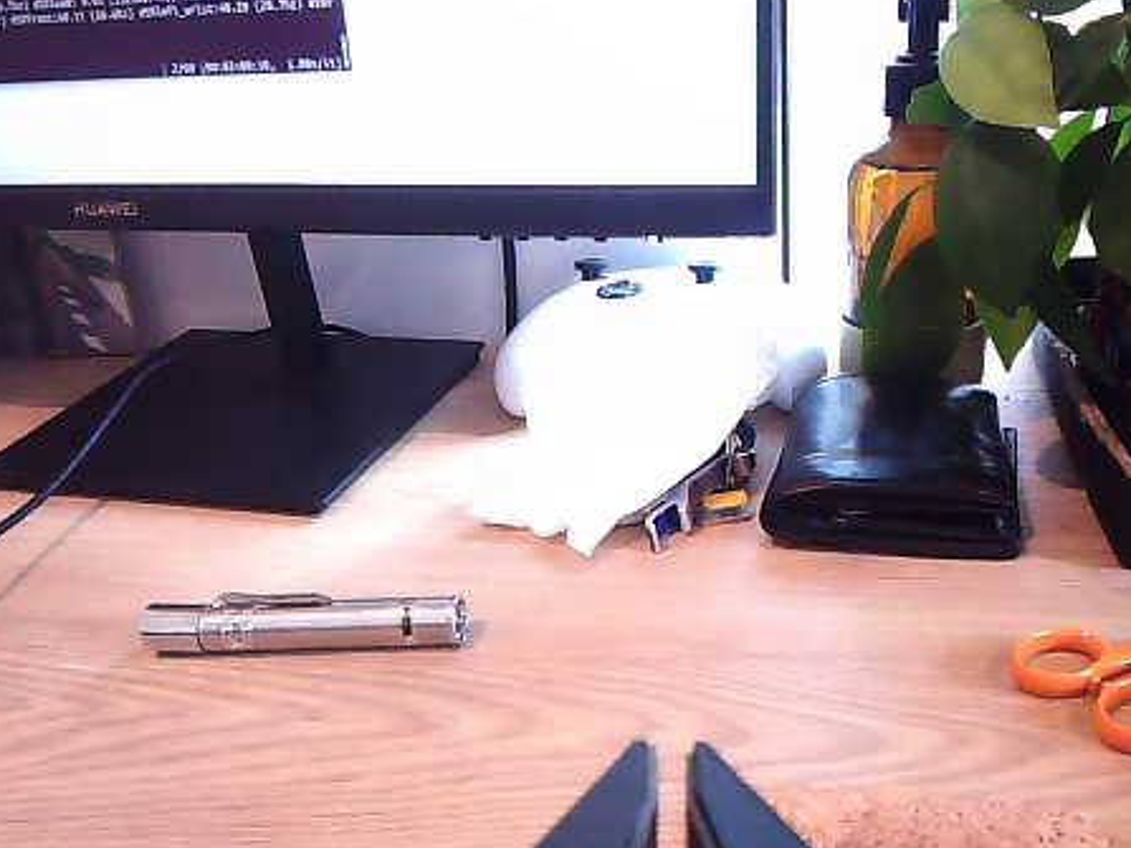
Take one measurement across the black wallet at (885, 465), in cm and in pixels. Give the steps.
True size ≈ 8.9 cm
Opposite edges: (779, 456), (1016, 477)
Apparent size = sqrt((1016 - 779)^2 + (477 - 456)^2) = 238 px
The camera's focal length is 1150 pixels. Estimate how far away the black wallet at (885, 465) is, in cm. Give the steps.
Distance from the camera = focal length * true size / apparent size = 1150 * 8.9 / 238 = 43.0 cm
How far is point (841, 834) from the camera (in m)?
0.299
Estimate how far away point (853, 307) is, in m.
0.509
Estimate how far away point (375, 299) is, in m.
0.639
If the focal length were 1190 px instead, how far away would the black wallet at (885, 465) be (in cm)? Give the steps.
Distance from the camera = focal length * true size / apparent size = 1190 * 8.9 / 238 = 44.5 cm
